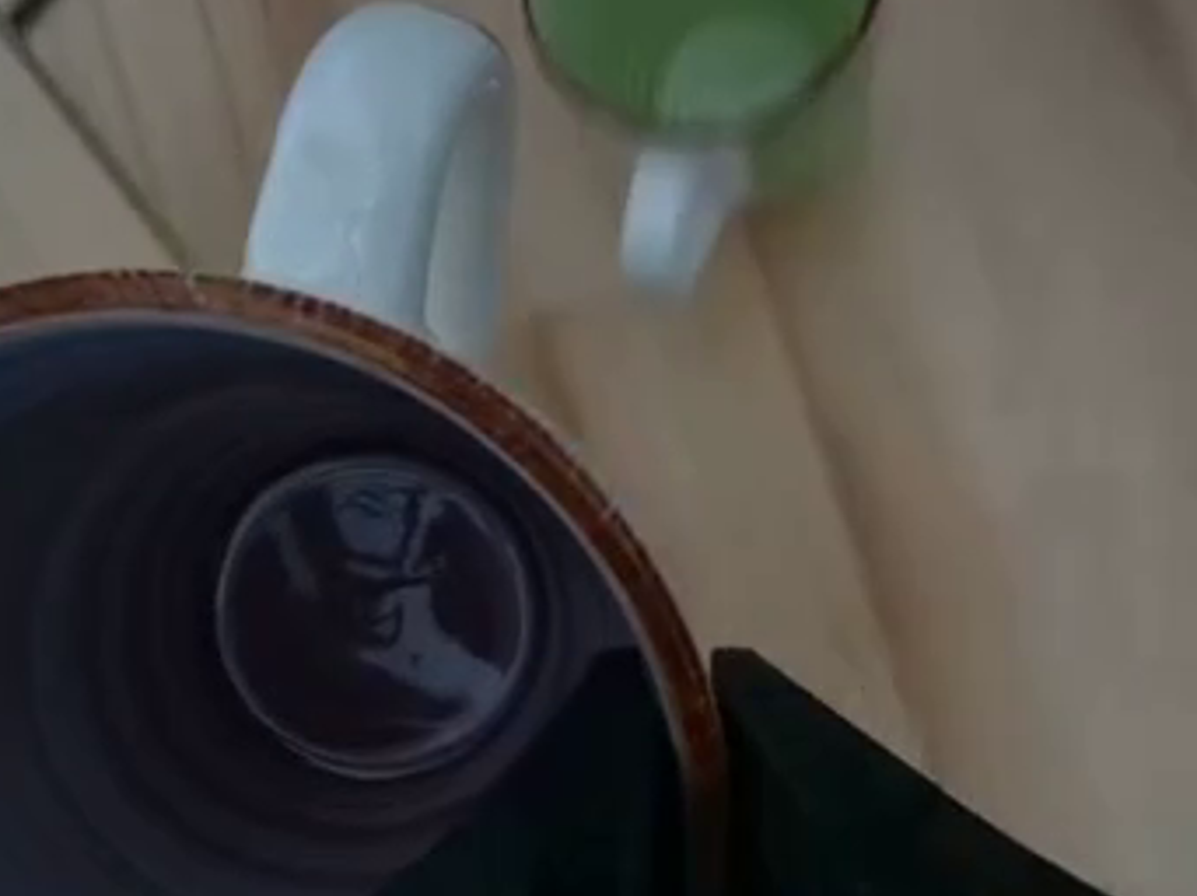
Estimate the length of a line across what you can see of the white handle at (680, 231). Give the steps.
Real size ~ 3.5 cm
Opposite edges: (668, 293), (697, 152)
Apparent size = sqrt((697 - 668)**2 + (293 - 152)**2) = 144 px
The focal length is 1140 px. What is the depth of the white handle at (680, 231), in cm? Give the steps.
Distance from the camera = focal length * real size / apparent size = 1140 * 3.5 / 144 = 27.7 cm
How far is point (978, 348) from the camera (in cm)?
34.4
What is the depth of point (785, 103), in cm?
25.5
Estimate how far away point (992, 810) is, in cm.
34.0
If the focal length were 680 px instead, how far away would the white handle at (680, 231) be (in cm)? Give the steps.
Distance from the camera = focal length * real size / apparent size = 680 * 3.5 / 144 = 16.5 cm
